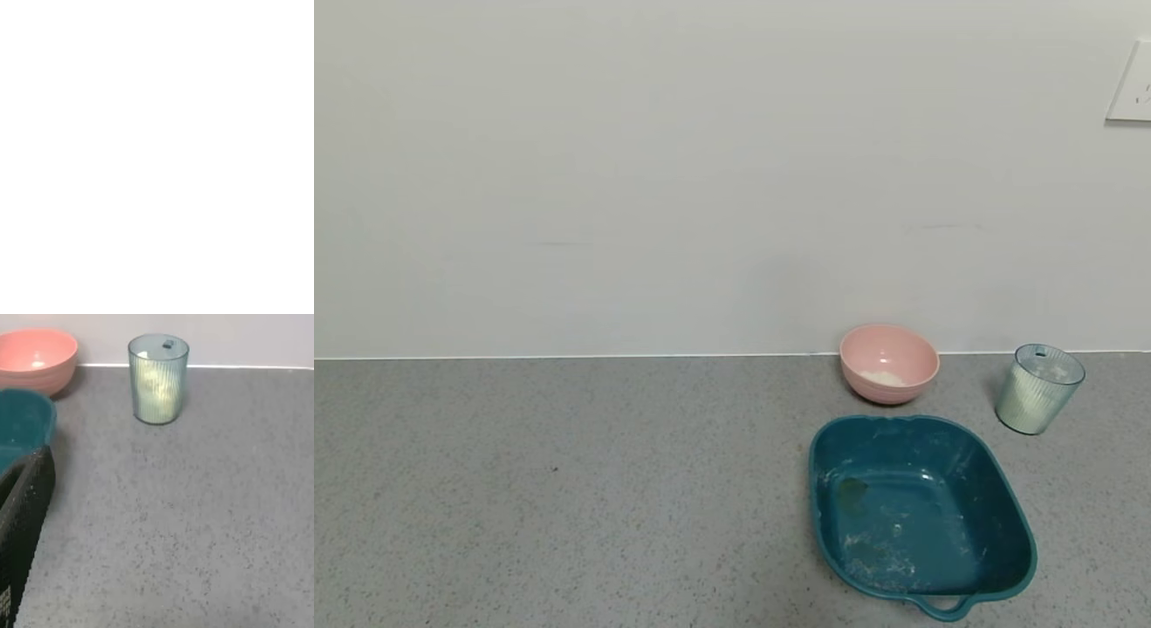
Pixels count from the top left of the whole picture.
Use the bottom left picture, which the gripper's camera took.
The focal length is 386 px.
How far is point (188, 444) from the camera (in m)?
0.547
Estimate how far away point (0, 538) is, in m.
0.083
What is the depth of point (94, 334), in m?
0.666
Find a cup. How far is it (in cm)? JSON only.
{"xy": [158, 378], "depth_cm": 51.7}
